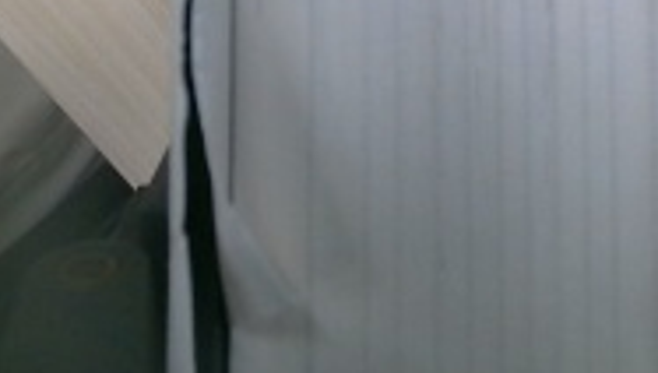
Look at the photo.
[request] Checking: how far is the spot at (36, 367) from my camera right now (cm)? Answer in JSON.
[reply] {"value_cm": 6.5}
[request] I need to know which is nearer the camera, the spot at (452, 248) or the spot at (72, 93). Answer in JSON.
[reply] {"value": "spot at (452, 248)"}
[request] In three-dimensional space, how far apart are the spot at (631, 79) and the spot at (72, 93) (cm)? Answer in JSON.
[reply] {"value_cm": 25.8}
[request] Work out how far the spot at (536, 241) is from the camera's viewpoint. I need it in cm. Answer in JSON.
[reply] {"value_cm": 6.6}
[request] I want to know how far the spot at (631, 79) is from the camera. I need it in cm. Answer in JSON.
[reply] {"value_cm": 6.3}
